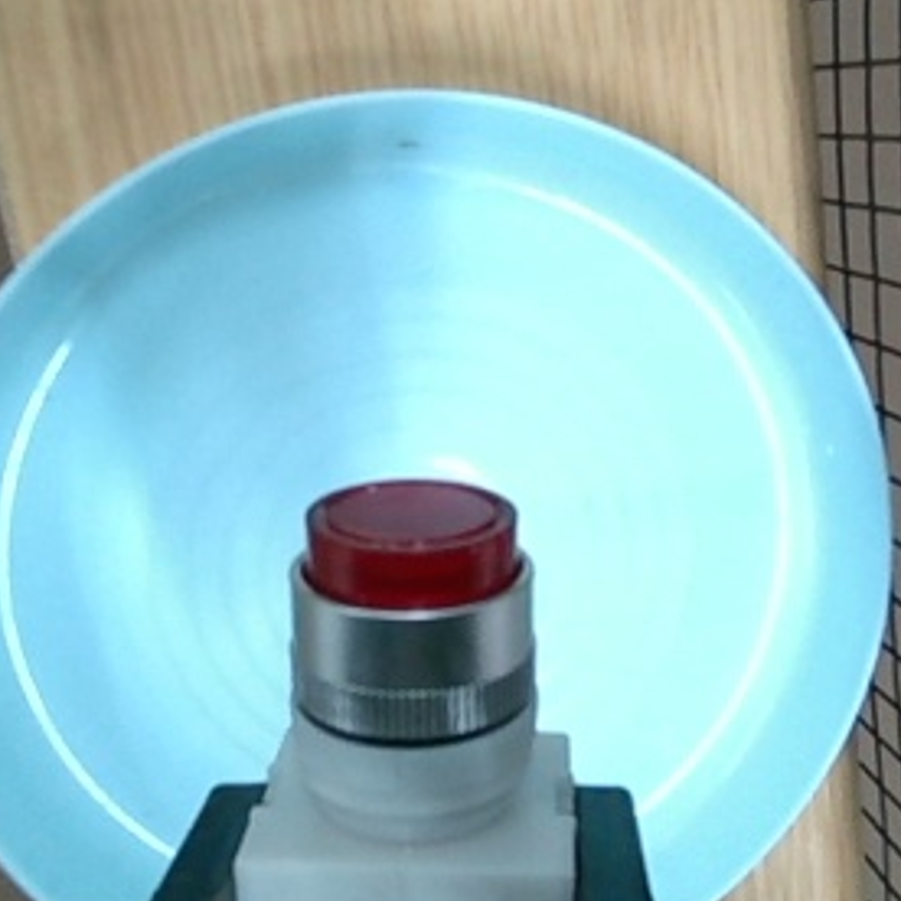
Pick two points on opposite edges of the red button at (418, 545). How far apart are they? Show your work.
True size ≈ 2.1 cm
Edge pixels: (311, 545), (514, 545)
Size in the image = 514 - 311 = 203 px
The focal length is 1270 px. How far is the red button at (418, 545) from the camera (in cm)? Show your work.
Depth = focal length * true size / size in the image = 1270 * 2.1 / 203 = 13.1 cm
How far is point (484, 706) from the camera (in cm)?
13.5
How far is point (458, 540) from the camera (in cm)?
13.2
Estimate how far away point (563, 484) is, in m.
0.252
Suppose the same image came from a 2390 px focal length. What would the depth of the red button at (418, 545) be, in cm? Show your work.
Depth = focal length * true size / size in the image = 2390 * 2.1 / 203 = 24.7 cm
